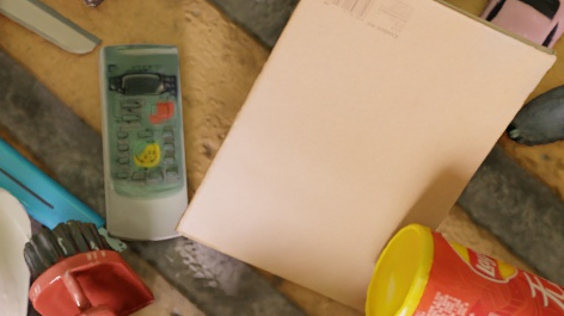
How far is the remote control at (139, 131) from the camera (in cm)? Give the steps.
Opposite edges: (141, 45), (149, 241)
Actual size across the line of sight ≈ 13.4 cm
Size in the image = √((149 - 141)² + (241 - 45)²) = 196 px
Focal length ≈ 1100 px
Depth = focal length × actual size / size in the image = 1100 × 13.4 / 196 = 75.2 cm
